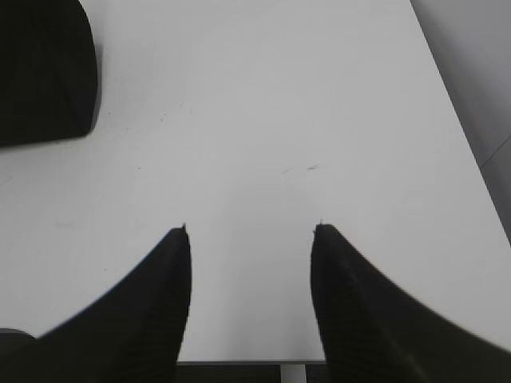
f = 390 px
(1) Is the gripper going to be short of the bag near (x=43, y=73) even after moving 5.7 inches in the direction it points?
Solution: Yes
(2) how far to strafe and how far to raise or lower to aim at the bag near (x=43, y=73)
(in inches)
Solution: Left: 7 inches; up: 1 inch
